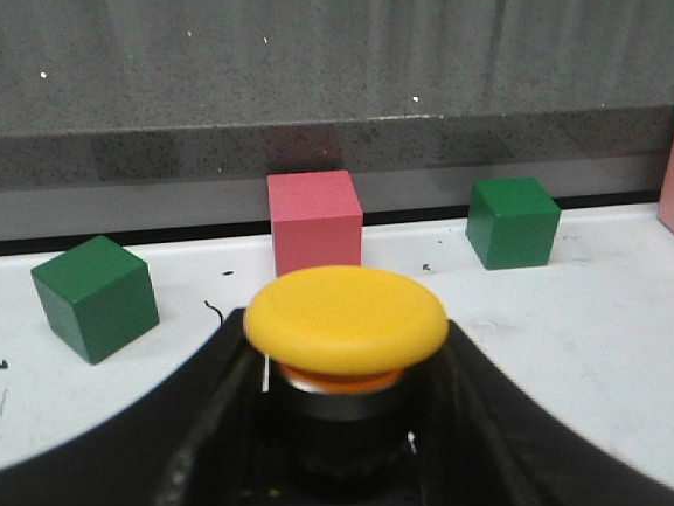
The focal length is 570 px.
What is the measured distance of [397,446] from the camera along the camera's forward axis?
0.104 m

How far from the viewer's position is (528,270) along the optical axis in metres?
0.425

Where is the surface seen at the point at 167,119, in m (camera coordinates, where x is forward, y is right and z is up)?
(0.406, -0.120, 0.094)

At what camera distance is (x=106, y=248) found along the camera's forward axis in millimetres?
360

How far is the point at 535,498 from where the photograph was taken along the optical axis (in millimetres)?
65

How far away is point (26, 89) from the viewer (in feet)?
1.459

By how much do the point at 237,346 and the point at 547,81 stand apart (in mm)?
452

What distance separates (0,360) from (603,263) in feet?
1.361

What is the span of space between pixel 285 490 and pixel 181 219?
0.373m

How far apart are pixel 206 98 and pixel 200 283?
0.466 ft

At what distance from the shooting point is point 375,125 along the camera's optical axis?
16.29 inches

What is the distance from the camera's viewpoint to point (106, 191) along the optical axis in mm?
424

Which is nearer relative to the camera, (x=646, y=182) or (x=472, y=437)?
(x=472, y=437)

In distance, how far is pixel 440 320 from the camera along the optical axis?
0.105m

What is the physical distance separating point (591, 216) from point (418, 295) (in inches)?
16.69

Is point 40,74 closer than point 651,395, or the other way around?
point 651,395

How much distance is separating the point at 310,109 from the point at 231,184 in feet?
0.267

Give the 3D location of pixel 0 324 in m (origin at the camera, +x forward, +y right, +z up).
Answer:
(0.378, -0.216, -0.045)

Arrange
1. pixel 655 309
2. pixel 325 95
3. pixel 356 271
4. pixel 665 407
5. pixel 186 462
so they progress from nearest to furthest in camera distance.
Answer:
pixel 186 462, pixel 356 271, pixel 665 407, pixel 655 309, pixel 325 95

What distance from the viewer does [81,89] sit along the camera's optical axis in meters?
0.446

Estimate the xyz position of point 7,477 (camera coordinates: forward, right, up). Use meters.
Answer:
(0.062, -0.035, -0.023)

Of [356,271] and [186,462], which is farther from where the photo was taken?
[356,271]

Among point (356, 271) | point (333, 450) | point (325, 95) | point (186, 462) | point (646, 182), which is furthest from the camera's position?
point (646, 182)
